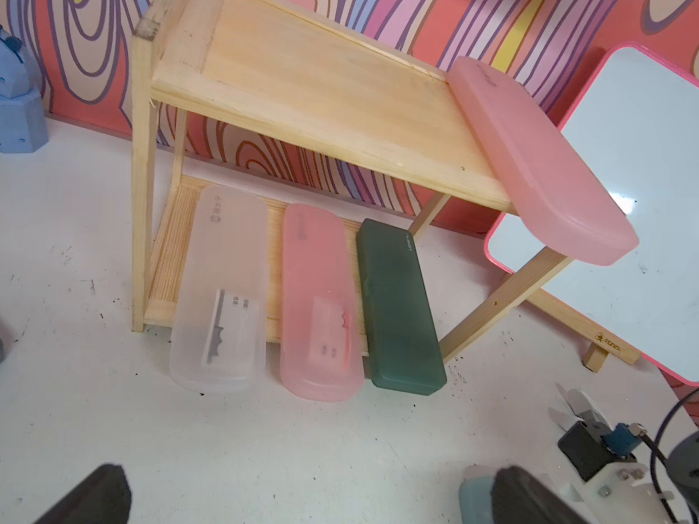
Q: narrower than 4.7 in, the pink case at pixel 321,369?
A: Yes.
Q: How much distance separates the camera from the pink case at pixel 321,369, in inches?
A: 12.7 in.
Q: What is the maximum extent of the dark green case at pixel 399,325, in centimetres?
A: 19.8 cm.
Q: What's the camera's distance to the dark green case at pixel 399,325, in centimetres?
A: 37.4 cm.
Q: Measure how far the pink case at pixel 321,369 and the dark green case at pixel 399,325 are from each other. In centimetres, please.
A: 9.9 cm.
